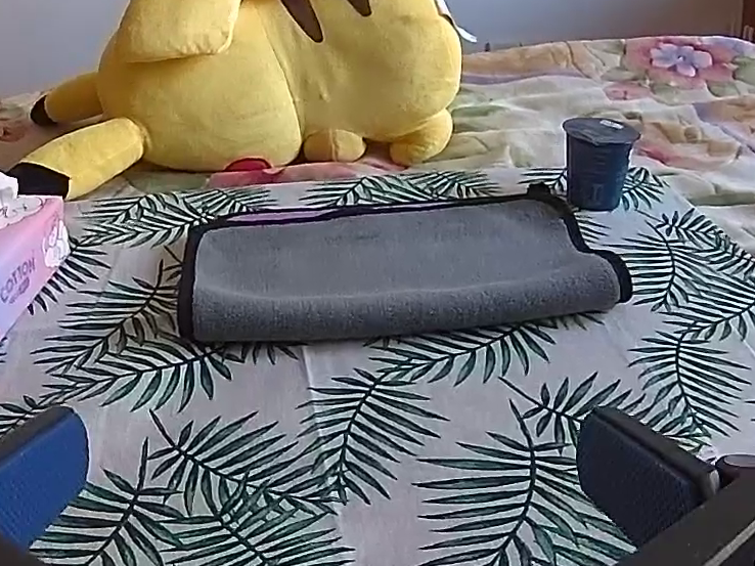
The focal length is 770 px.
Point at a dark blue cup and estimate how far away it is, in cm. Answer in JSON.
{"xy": [600, 144], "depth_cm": 60.4}
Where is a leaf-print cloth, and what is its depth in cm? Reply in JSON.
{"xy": [344, 482], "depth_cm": 35.5}
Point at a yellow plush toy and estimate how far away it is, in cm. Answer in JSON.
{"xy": [236, 56], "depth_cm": 73.3}
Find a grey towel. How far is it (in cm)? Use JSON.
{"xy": [344, 273], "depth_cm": 51.7}
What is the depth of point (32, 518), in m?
0.11
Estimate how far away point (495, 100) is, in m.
0.96
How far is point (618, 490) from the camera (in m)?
0.12
